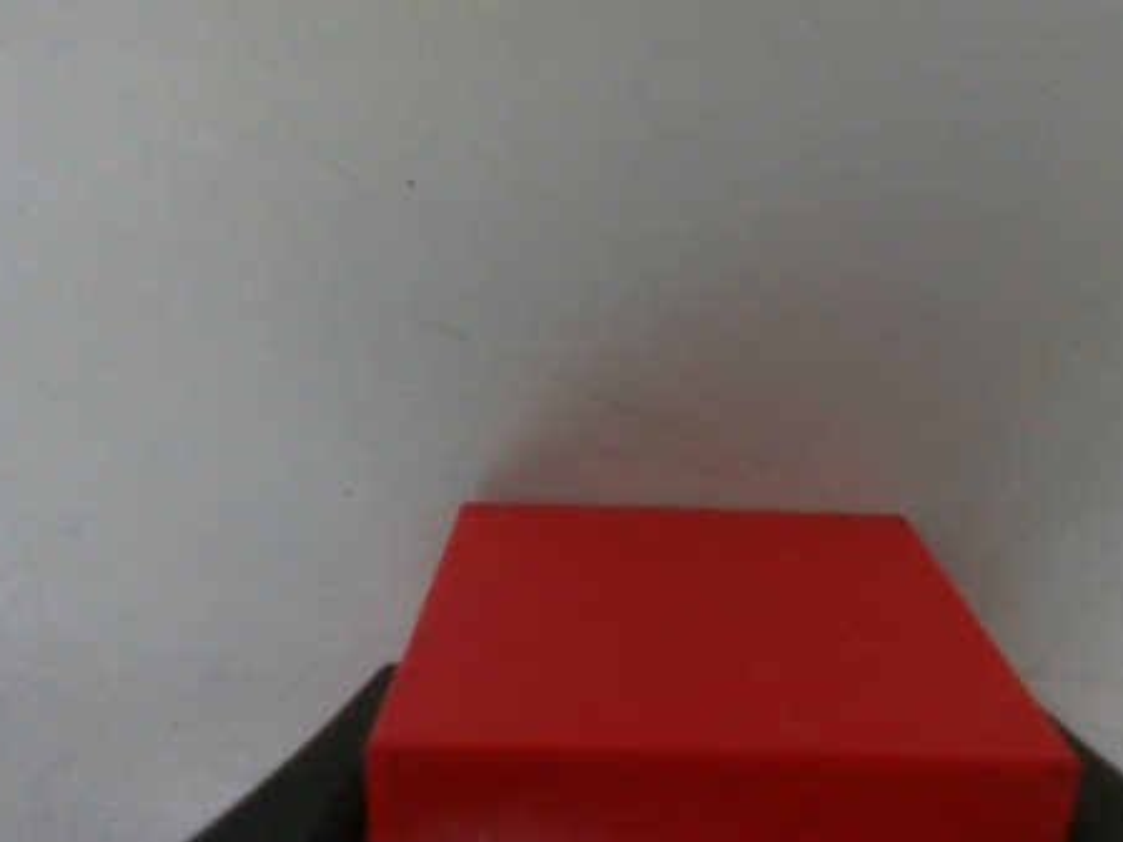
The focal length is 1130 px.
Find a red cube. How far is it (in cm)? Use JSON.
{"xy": [710, 712], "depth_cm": 8.4}
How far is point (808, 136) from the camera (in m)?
0.114
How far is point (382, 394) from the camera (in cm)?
12.0
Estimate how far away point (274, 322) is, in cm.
11.8
